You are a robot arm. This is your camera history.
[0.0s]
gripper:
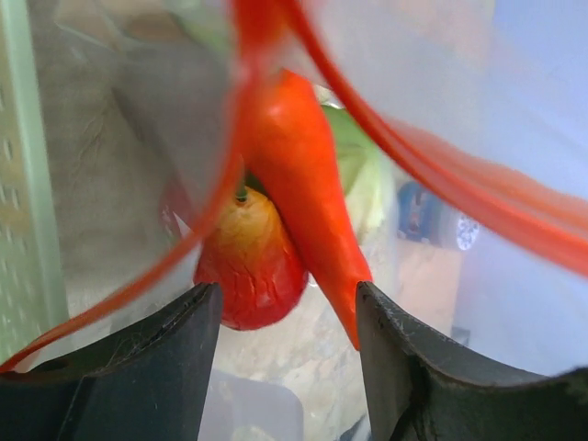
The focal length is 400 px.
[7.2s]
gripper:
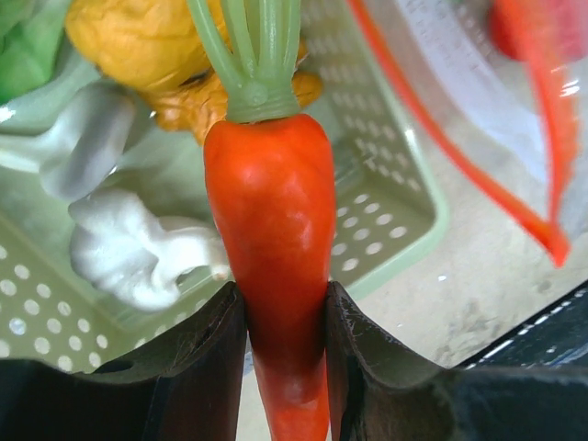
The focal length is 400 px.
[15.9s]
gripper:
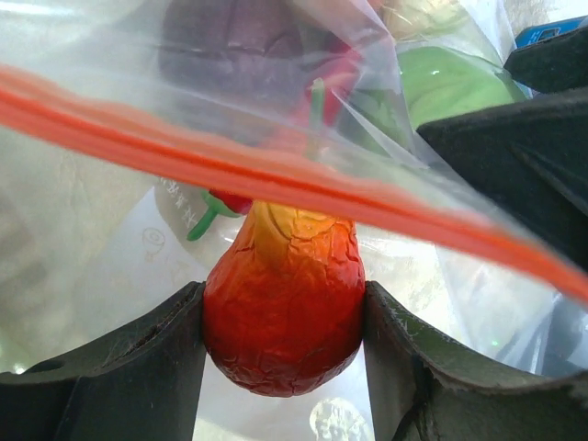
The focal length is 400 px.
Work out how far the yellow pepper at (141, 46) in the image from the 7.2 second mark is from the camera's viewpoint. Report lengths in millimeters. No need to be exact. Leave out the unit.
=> 160
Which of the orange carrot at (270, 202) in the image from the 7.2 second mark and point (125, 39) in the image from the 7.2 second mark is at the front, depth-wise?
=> orange carrot at (270, 202) in the image from the 7.2 second mark
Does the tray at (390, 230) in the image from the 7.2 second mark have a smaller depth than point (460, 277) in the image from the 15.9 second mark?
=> yes
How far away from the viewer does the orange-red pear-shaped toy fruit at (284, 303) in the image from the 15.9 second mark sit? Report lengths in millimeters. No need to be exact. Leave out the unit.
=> 114
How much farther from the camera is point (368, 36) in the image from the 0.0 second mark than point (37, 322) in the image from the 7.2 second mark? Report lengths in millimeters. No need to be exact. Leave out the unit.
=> 132
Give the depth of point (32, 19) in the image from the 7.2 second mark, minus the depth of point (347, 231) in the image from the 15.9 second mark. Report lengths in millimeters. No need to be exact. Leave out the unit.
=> 50
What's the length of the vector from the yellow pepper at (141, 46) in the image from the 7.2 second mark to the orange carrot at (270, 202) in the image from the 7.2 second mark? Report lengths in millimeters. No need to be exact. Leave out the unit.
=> 102
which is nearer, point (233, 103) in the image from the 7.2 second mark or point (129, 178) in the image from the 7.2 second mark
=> point (233, 103) in the image from the 7.2 second mark
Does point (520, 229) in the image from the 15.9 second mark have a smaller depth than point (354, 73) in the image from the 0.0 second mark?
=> yes
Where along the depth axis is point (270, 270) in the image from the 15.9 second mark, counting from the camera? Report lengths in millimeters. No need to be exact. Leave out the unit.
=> 115
